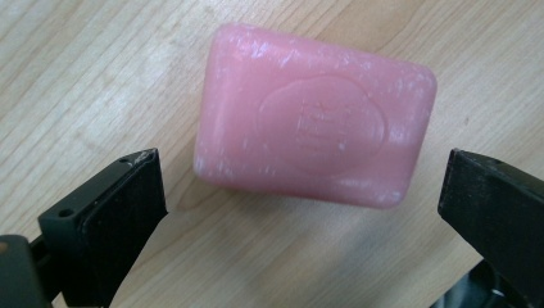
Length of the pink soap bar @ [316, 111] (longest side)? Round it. ~3 in.
